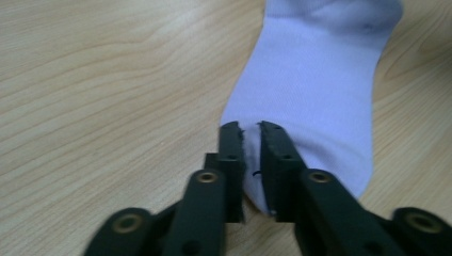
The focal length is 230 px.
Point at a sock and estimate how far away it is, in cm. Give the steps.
Pixel: (303, 88)
Opposite edges: (234, 88), (372, 114)
Apparent span = √((372 - 234)² + (114 - 88)²) = 140 px
Actual span ≈ 8.4 cm
Depth = focal length · actual span / apparent span = 230 · 8.4 / 140 = 13.8 cm
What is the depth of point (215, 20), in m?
0.17
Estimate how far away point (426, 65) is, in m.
0.16
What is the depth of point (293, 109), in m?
0.12
